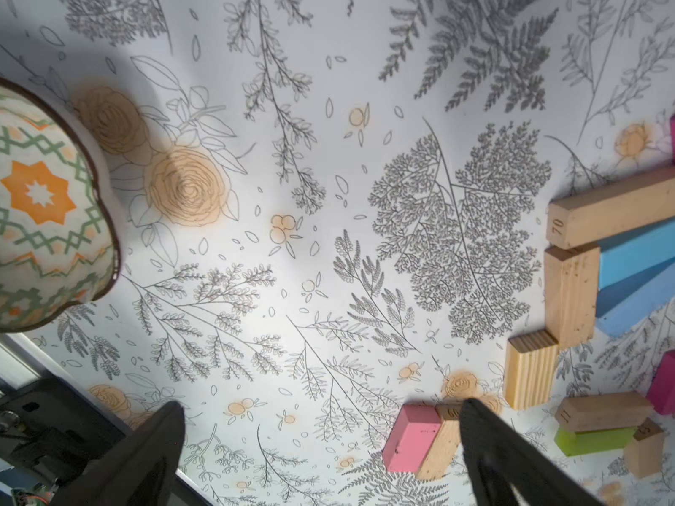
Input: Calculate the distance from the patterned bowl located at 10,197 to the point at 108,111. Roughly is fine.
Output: 6 cm
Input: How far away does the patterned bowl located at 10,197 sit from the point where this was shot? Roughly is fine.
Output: 12 cm
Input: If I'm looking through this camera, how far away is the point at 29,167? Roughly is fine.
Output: 12 cm
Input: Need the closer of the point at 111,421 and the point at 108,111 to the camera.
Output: the point at 108,111
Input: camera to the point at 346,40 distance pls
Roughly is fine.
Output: 13 cm
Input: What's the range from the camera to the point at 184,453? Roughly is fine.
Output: 22 cm
